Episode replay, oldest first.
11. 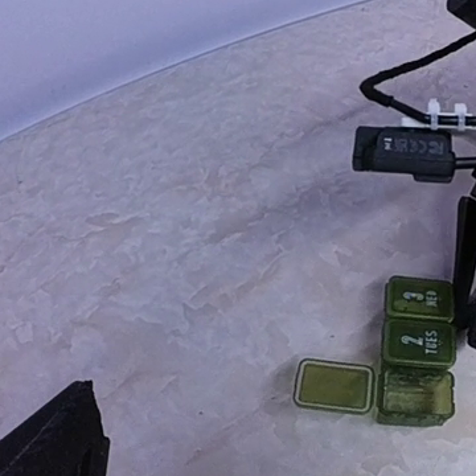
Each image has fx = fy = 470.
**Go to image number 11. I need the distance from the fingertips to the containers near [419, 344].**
16.0 centimeters

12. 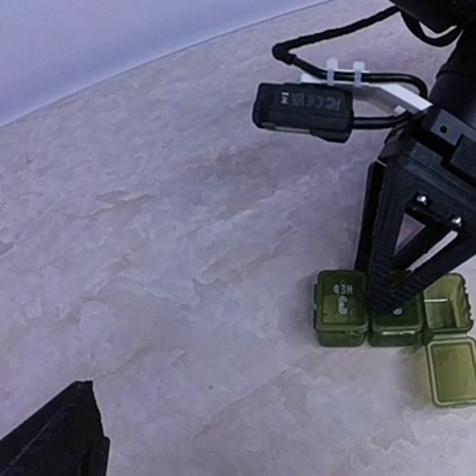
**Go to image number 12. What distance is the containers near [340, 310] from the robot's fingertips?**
15.4 centimeters

